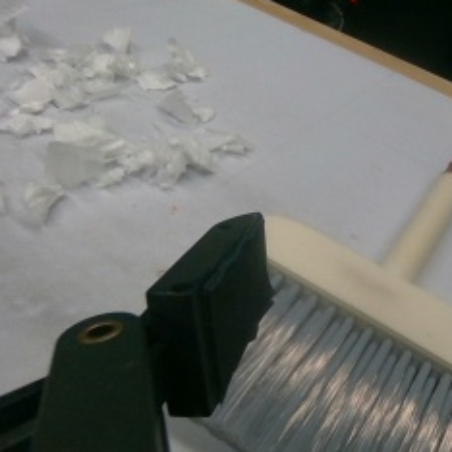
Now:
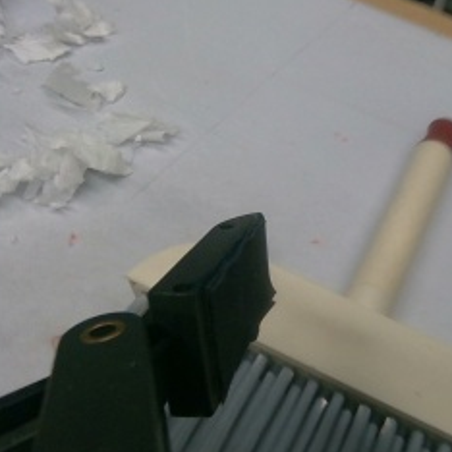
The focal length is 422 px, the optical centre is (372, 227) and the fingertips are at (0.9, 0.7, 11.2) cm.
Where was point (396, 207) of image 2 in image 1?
[419, 217]
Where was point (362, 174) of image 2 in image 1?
[392, 193]
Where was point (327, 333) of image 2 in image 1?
[366, 286]
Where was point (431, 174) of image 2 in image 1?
[449, 197]
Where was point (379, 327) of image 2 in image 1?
[405, 290]
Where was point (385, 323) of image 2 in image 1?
[410, 288]
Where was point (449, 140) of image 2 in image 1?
out of view
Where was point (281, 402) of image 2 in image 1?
[322, 334]
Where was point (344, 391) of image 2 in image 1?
[374, 326]
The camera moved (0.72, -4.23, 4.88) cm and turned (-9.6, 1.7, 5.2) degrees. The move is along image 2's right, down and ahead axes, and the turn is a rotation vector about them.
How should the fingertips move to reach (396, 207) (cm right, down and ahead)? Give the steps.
Same point in image 1: (419, 217)
Lens distortion: small
Without the rotation = (419, 217) rotated by (9.6, -1.7, -5.2) degrees = (403, 142)
Disparity in y = 142 - 207 = -65 px
Pixels from centre = 142 - 227 = -85 px
Depth = (focal length * move down - pixels from centre * move ahead) / disparity = (422 * (-4.23) - (-85) * 4.88) / (-65) = (-1785.06 - (-414.8)) / (-65) = -1370.26 / (-65) = 21.1 cm
Right of the camera = (x - centre x) * depth / focal length = (396 - 372) * 21.1 / 422 = 1.2 cm
Down from the camera = (y - centre y) * depth / focal length = (207 - 227) * 21.1 / 422 = -1.0 cm
Offset = (right, down, depth) - fingertips = (1.2, -1.0, 21.1) - (0.9, 0.7, 11.2) = (0.3, -1.7, 9.9) cm
Between the fingers? no
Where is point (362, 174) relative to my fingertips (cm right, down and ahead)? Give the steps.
Same point in image 1: (392, 193)
Lens distortion: small
Without the rotation = (392, 193) rotated by (9.6, -1.7, -5.2) degrees = (373, 119)
Disparity in y = 119 - 174 = -55 px
Pixels from centre = 119 - 227 = -108 px
Depth = (focal length * move down - pixels from centre * move ahead) / disparity = (422 * (-4.23) - (-108) * 4.88) / (-55) = (-1785.06 - (-527.04)) / (-55) = -1258.02 / (-55) = 22.9 cm
Right of the camera = (x - centre x) * depth / focal length = (362 - 372) * 22.9 / 422 = -0.5 cm
Down from the camera = (y - centre y) * depth / focal length = (174 - 227) * 22.9 / 422 = -2.9 cm
Offset = (right, down, depth) - fingertips = (-0.5, -2.9, 22.9) - (0.9, 0.7, 11.2) = (-1.4, -3.6, 11.7) cm
Between the fingers? no
